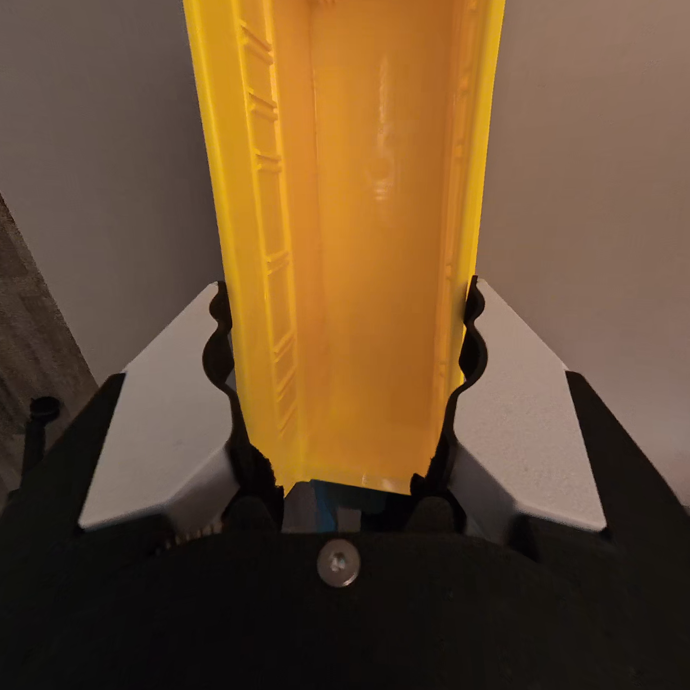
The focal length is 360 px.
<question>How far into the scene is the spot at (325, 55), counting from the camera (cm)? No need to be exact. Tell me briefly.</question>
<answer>Depth: 18cm.</answer>
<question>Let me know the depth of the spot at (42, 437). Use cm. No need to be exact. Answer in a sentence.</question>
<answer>The spot at (42, 437) sits about 153cm away.</answer>
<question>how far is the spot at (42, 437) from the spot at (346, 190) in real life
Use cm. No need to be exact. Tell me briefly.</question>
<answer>Best guess: 187cm.</answer>
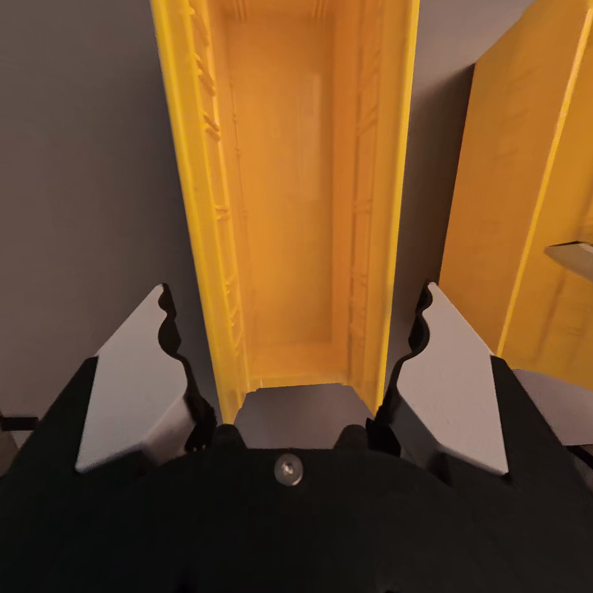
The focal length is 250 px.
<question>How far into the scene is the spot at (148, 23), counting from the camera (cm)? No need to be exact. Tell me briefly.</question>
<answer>Depth: 19cm.</answer>
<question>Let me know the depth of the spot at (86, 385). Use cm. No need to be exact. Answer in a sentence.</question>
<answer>The spot at (86, 385) sits about 7cm away.</answer>
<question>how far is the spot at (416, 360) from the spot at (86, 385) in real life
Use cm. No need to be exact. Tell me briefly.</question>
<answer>Best guess: 10cm.</answer>
